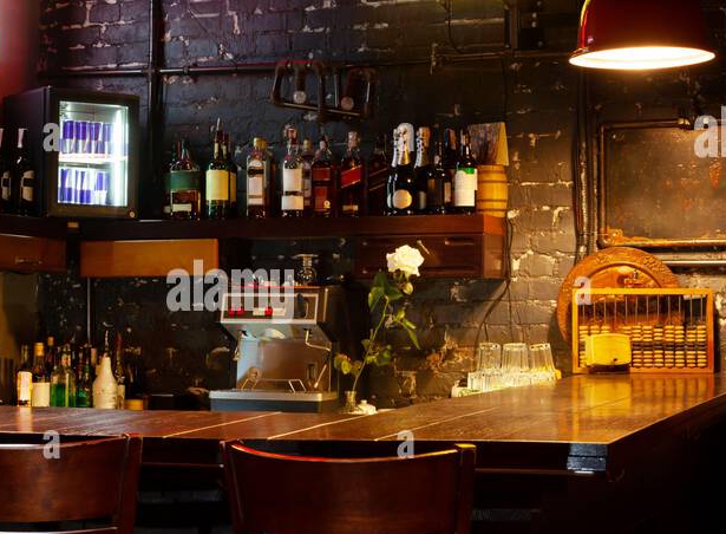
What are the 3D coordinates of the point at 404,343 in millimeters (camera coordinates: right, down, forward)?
(185, 345, 6590)

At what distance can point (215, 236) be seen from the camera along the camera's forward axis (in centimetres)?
645

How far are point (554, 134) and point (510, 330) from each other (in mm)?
871

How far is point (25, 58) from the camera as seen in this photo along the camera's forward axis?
23.2 ft

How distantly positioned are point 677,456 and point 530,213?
2371 millimetres

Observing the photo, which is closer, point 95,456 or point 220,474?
point 95,456

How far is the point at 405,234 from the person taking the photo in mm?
6255

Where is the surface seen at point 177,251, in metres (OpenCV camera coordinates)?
(-0.83, -0.07, 6.48)

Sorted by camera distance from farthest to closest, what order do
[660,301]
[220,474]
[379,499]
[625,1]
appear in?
[660,301], [625,1], [220,474], [379,499]

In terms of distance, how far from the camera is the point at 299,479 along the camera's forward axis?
7.71 feet

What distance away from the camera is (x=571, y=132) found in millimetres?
6412

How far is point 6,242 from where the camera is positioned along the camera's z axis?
600 centimetres

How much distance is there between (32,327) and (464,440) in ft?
15.1

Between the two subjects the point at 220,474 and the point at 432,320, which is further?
the point at 432,320

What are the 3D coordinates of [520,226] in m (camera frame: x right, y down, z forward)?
(0.68, -0.18, 6.44)

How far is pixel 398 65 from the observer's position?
264 inches

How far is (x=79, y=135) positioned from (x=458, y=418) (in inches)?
146

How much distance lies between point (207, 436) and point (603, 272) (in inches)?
142

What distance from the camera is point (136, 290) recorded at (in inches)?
275

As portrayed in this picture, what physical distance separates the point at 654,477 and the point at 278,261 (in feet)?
10.4

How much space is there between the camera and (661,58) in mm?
5074

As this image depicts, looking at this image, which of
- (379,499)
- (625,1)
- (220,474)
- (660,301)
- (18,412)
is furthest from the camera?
(660,301)

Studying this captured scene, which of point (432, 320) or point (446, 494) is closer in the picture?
point (446, 494)
